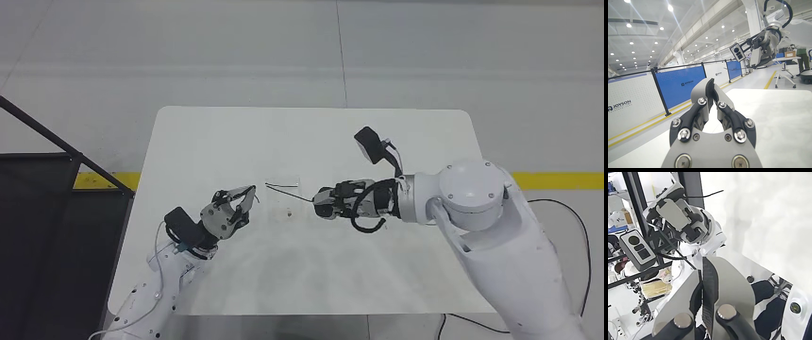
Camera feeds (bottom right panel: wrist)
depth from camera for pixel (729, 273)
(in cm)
10.2 cm

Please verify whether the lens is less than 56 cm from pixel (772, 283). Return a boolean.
False

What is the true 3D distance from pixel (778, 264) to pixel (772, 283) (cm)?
88.6 cm

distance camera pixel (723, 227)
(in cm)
58.3 cm

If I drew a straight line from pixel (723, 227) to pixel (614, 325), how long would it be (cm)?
485.0 cm

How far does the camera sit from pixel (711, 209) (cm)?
61.1 cm

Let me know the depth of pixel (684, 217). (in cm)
23.4 cm

